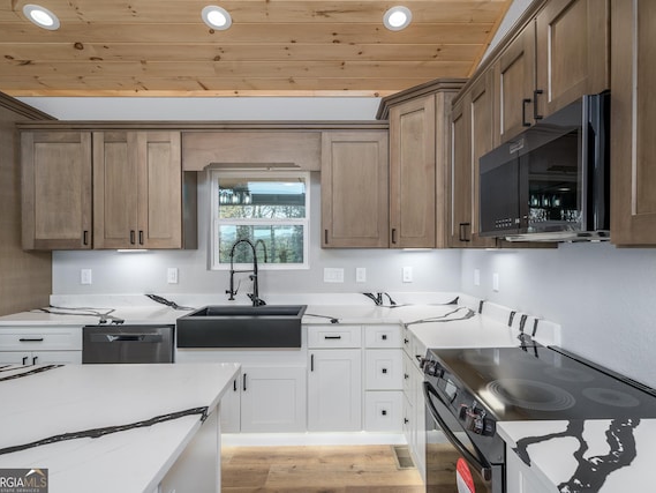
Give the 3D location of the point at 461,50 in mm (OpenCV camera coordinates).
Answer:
(944, -1381, 2533)

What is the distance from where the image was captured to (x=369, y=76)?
9.15 ft

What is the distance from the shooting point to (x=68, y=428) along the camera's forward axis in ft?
2.93

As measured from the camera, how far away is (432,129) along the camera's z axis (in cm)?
232

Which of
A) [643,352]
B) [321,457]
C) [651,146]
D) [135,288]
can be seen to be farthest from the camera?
[135,288]

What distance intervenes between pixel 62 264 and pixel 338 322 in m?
2.30

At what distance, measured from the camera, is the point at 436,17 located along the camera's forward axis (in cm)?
232

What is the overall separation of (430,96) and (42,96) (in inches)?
120

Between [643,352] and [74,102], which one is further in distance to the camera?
[74,102]

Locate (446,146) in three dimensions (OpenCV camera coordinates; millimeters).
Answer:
(755, -636, 2284)

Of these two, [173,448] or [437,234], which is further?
[437,234]

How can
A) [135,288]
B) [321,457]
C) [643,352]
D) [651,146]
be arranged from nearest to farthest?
[651,146] < [643,352] < [321,457] < [135,288]

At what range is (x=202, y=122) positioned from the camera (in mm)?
2659

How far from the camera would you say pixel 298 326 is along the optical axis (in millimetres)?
2344

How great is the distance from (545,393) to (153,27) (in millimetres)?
2932

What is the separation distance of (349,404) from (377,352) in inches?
15.0

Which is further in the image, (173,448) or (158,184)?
(158,184)

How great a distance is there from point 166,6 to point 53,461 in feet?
8.20

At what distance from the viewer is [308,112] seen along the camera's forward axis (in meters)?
3.01

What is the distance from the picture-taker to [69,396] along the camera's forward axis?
109 cm

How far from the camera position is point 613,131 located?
92 cm

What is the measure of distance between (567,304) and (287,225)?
205 centimetres

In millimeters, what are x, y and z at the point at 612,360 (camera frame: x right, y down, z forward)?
(1097, 439, 1359)
